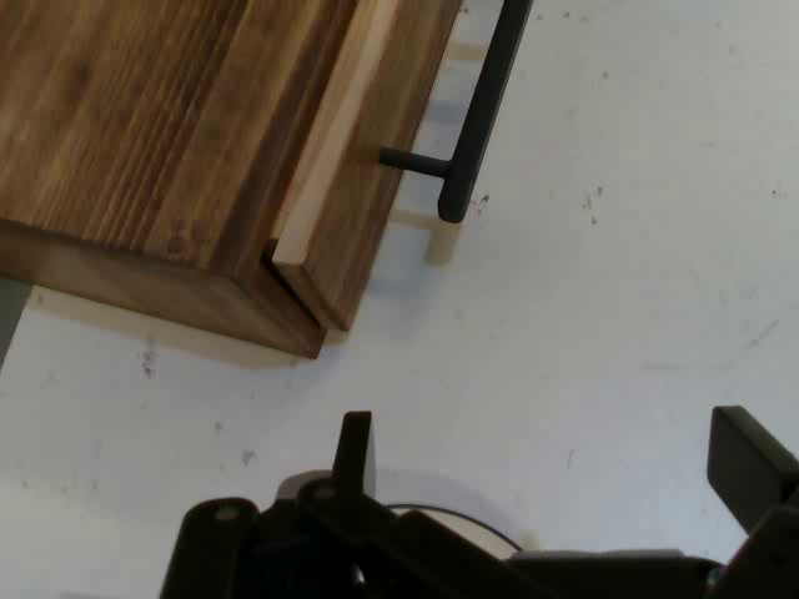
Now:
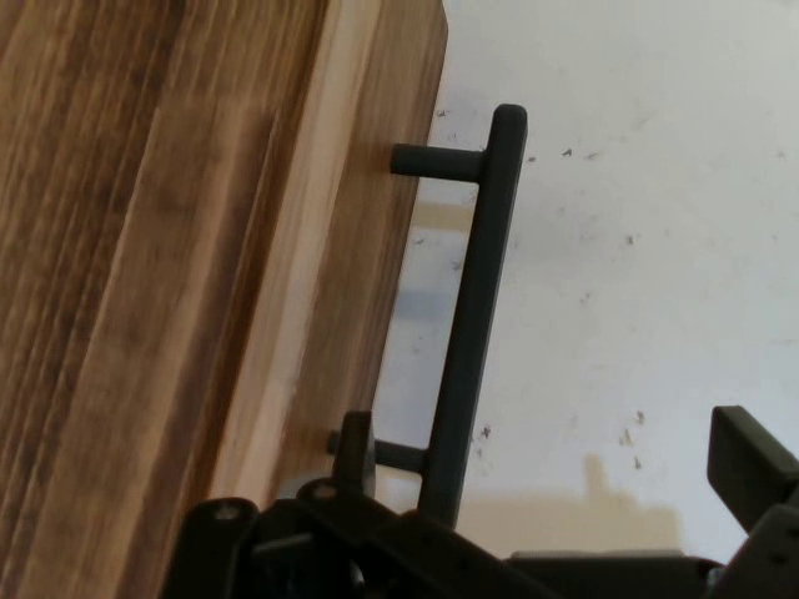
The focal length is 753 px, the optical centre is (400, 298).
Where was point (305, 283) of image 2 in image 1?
[383, 19]
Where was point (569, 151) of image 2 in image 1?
[567, 14]
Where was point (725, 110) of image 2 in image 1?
out of view
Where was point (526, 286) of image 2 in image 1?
[526, 102]
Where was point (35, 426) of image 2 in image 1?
[193, 78]
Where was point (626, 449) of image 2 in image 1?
[587, 211]
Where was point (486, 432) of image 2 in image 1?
[485, 198]
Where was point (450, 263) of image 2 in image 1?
[470, 85]
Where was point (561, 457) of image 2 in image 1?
[539, 216]
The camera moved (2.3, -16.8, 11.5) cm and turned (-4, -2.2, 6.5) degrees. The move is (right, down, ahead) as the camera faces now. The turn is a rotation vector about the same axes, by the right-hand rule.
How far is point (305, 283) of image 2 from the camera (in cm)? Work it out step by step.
In image 1: (383, 19)
Lens distortion: small
Corrected for the turn = (383, 19) rotated by (4, 2.2, -6.5) degrees = (376, -40)
Shift in y = -40 - 283 = -323 px
Pixels from centre = -40 - 298 = -338 px
Depth = (focal length * move down - pixels from centre * move ahead) / shift = (753 * (-16.8) - (-338) * 11.5) / (-323) = (-12650.4 - (-3887)) / (-323) = -8763.4 / (-323) = 27.1 cm
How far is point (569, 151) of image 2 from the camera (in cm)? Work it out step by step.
In image 1: (567, 14)
Lens distortion: small
Corrected for the turn = (567, 14) rotated by (4, 2.2, -6.5) degrees = (565, -70)
Shift in y = -70 - 151 = -221 px
Pixels from centre = -70 - 298 = -368 px
Depth = (focal length * move down - pixels from centre * move ahead) / shift = (753 * (-16.8) - (-368) * 11.5) / (-221) = (-12650.4 - (-4232)) / (-221) = -8418.4 / (-221) = 38.1 cm
